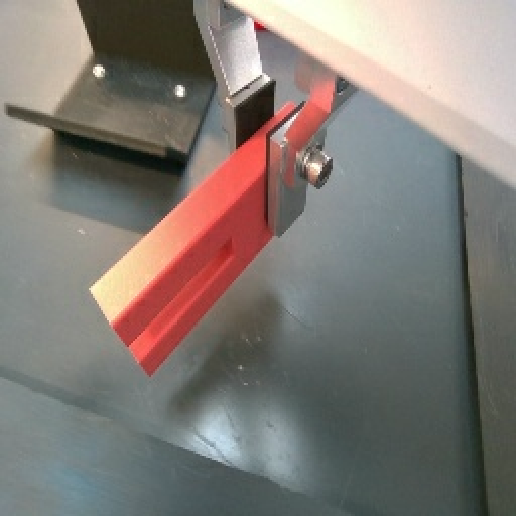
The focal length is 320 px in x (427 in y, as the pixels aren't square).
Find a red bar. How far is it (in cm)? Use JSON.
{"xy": [176, 273], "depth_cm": 12.8}
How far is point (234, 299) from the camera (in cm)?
20.2
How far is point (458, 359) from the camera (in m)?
0.189
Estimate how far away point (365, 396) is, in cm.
18.0
